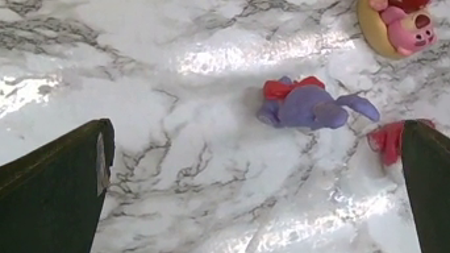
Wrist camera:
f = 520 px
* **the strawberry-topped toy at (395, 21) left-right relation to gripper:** Right.
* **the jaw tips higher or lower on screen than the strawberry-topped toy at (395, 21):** Lower.
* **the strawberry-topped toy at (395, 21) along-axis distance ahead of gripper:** 18.1 cm.
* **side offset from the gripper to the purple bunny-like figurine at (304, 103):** Right: 2.3 cm.
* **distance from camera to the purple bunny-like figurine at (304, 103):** 31.3 cm.
